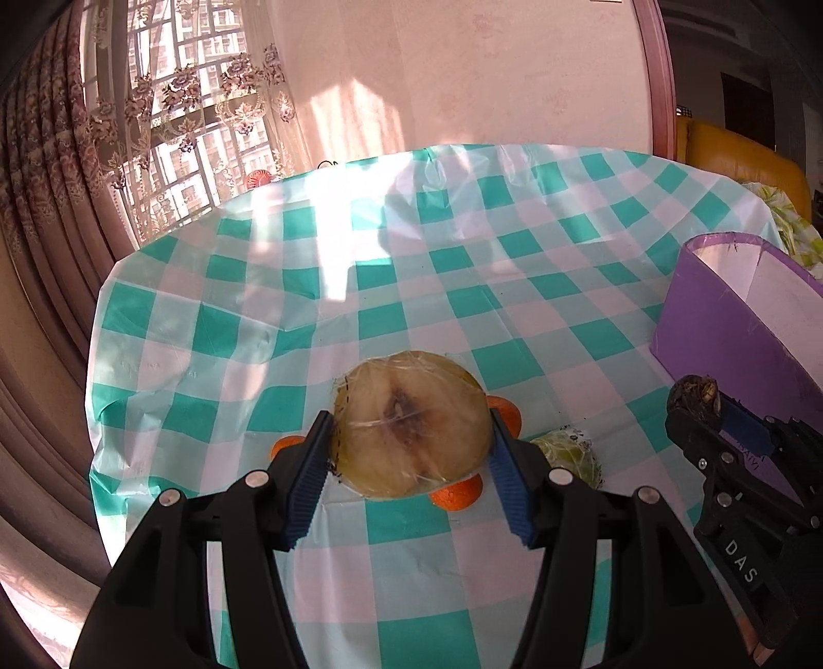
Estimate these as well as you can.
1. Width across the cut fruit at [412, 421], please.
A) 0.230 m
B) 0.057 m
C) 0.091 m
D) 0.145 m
B
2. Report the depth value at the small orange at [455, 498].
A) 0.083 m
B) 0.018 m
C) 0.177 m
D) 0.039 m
C
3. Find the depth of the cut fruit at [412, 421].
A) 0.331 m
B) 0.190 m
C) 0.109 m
C
